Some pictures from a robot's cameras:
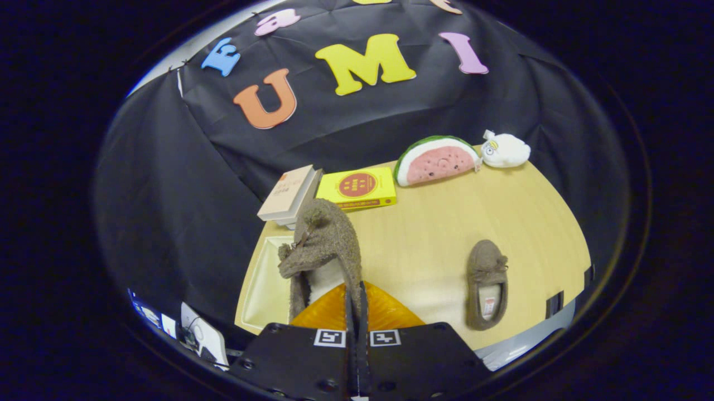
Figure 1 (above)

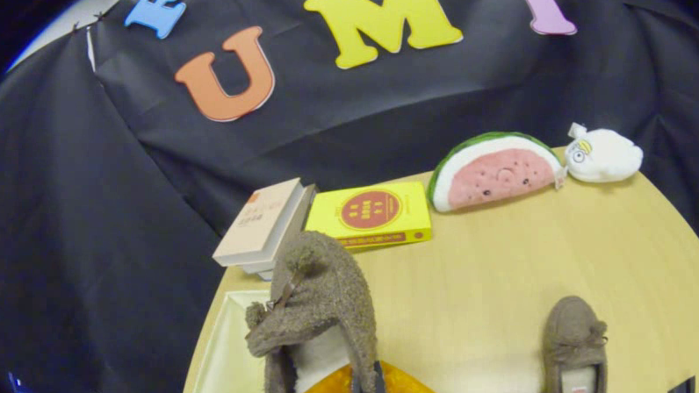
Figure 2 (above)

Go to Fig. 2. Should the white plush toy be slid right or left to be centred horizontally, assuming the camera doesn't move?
left

